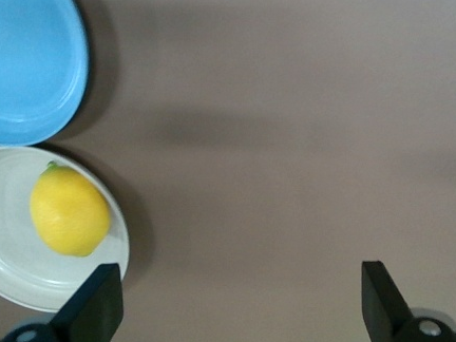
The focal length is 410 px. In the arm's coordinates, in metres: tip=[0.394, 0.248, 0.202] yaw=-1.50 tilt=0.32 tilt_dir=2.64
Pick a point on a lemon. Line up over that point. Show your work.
Lemon: at (69, 209)
Spot straight below the gripper: (294, 104)
Gap right in the image ≈ -0.195 m
Gap up in the image ≈ -0.090 m
Image right, in the arm's axes = (cos(yaw), sin(yaw)) = (cos(-1.50), sin(-1.50)) = (0.071, -0.997)
Image up, in the arm's axes = (-sin(yaw), cos(yaw)) = (0.997, 0.071)
Move = gap right * image right + gap up * image up = -0.195 * (0.071, -0.997) + (-0.090) * (0.997, 0.071) = (-0.104, 0.188) m
Goal = tip + move = (0.394, 0.248) + (-0.104, 0.188) = (0.290, 0.436) m
Length of the move = sqrt((-0.104)^2 + 0.188^2) = 0.215 m
Already lined up (within 0.02 m)? 0.215 >= 0.02, so no
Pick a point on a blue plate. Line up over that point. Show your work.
Blue plate: at (7, 38)
Spot straight below the gripper: (294, 104)
Gap right in the image ≈ -0.256 m
Gap up in the image ≈ 0.052 m
Image right, in the arm's axes = (cos(yaw), sin(yaw)) = (cos(-1.50), sin(-1.50)) = (0.071, -0.997)
Image up, in the arm's axes = (-sin(yaw), cos(yaw)) = (0.997, 0.071)
Move = gap right * image right + gap up * image up = -0.256 * (0.071, -0.997) + 0.052 * (0.997, 0.071) = (0.034, 0.259) m
Goal = tip + move = (0.394, 0.248) + (0.034, 0.259) = (0.428, 0.507) m
Length of the move = sqrt(0.034^2 + 0.259^2) = 0.261 m
Already lined up (within 0.02 m)? 0.261 >= 0.02, so no
